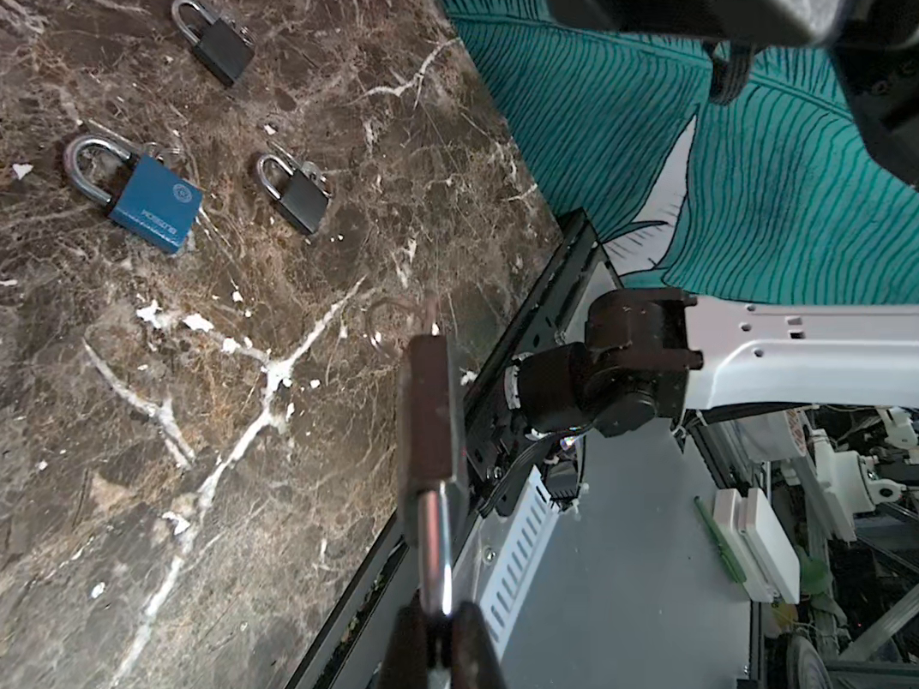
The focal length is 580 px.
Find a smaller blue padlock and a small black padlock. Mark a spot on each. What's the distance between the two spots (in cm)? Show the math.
Smaller blue padlock: pixel (158, 203), depth: about 28.9 cm
Small black padlock: pixel (221, 46), depth: about 35.3 cm
Offset across the image: about 10.0 cm
Depth offset = 35.3 - 28.9 = 6.4 cm
Distance = sqrt(offset across the image^2 + depth offset^2) = sqrt(10.0^2 + 6.4^2) = 11.9 cm
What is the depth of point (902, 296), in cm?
61.9
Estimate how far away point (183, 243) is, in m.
0.308
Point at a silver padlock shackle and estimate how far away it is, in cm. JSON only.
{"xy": [89, 142], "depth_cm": 27.7}
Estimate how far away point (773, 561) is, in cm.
73.6
